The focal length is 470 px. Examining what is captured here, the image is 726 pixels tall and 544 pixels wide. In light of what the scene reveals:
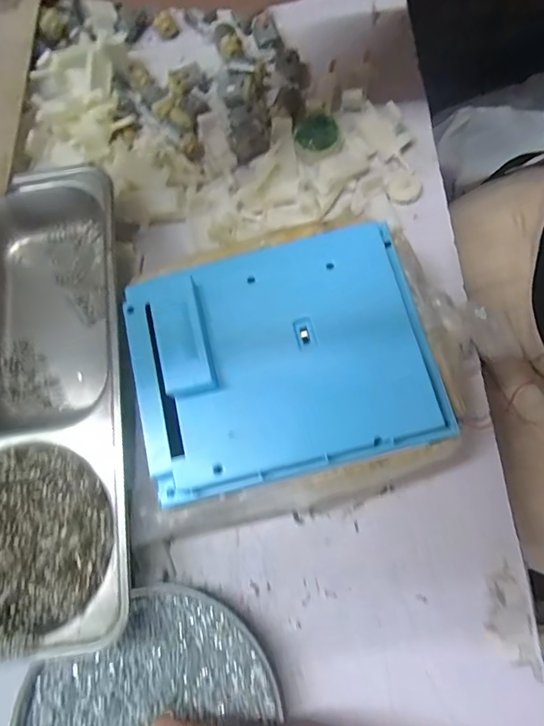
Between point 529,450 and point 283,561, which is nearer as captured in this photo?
point 283,561

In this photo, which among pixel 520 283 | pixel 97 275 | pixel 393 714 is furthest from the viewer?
pixel 520 283

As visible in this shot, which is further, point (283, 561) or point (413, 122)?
point (413, 122)

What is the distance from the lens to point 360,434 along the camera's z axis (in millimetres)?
238

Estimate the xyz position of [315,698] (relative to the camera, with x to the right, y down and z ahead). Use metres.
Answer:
(0.024, 0.184, 0.256)

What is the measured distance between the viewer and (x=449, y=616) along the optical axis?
0.865ft

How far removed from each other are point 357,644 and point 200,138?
0.353 meters

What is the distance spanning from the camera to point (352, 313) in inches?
9.86

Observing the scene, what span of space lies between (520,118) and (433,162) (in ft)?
1.647

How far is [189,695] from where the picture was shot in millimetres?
256

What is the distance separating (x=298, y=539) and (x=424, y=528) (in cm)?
7.5

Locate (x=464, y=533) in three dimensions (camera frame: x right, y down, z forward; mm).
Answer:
(113, 100, 273)

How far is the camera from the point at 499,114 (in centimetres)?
70.0

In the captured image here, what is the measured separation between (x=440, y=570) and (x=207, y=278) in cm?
21.6

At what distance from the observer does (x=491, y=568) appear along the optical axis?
0.268 meters

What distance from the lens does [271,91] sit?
1.195 ft

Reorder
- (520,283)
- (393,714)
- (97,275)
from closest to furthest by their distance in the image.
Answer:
1. (393,714)
2. (97,275)
3. (520,283)

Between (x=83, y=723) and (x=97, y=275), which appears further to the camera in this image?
(x=97, y=275)

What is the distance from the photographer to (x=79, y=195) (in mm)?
315

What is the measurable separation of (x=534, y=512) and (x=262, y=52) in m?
0.400

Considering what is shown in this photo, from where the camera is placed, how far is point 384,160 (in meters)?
0.342

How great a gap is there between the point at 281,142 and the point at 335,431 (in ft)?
0.724

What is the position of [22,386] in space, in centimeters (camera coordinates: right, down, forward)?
(-16.1, 1.5, 30.9)
